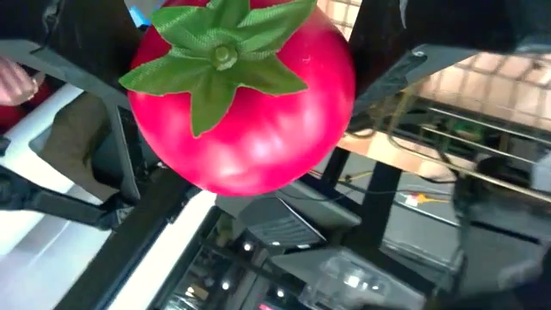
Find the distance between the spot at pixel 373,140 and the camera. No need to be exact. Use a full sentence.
The image puts the spot at pixel 373,140 at a depth of 48 centimetres.
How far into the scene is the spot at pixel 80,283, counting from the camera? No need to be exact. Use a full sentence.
The estimated depth of the spot at pixel 80,283 from the camera is 26 centimetres.
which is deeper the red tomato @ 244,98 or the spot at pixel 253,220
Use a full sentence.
Of the red tomato @ 244,98 and the spot at pixel 253,220, the one farther from the camera is the spot at pixel 253,220.
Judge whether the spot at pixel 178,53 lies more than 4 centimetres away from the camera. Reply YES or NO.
YES
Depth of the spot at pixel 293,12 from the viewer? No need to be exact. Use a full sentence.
Looking through the camera, the spot at pixel 293,12 is about 7 centimetres away.
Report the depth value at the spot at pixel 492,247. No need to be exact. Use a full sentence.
In this image, the depth of the spot at pixel 492,247 is roughly 29 centimetres.
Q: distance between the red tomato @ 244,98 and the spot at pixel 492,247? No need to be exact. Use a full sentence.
The distance from the red tomato @ 244,98 to the spot at pixel 492,247 is 35 centimetres.
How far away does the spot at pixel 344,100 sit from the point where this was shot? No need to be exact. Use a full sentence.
From the viewpoint of this photo, the spot at pixel 344,100 is 8 centimetres away.
